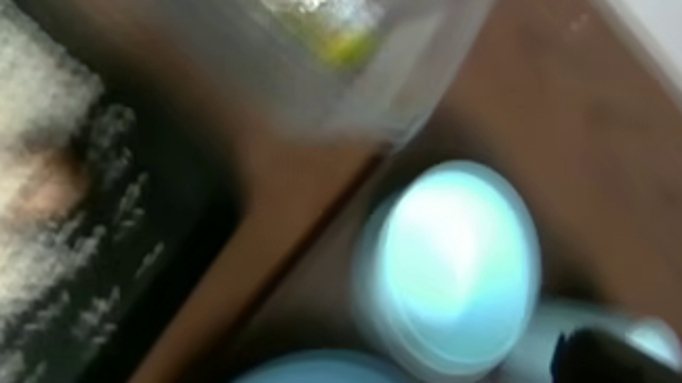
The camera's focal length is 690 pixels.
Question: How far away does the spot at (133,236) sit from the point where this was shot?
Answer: about 36.5 centimeters

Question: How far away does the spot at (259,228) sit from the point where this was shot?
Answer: about 41.0 centimeters

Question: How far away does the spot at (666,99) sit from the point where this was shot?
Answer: about 64.4 centimeters

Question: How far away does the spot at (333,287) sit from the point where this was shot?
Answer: about 43.4 centimeters

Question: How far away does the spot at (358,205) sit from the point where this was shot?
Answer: about 45.0 centimeters

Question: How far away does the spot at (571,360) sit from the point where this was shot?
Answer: about 9.9 centimeters

